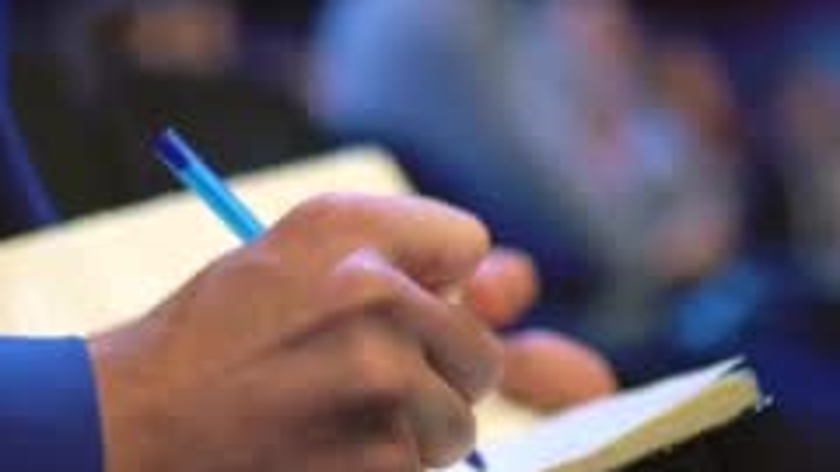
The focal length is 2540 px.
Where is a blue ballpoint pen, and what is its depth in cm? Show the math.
Pixel: (229, 208)
Edge pixels: (155, 134), (484, 470)
Apparent size = √((484 − 155)² + (470 − 134)²) = 470 px
Real size ≈ 13.6 cm
Depth = focal length × real size / apparent size = 2540 × 13.6 / 470 = 73.5 cm
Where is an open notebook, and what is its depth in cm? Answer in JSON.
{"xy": [176, 249], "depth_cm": 80.9}
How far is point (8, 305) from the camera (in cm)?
76.6
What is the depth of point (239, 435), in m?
0.64
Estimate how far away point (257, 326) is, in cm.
64.9
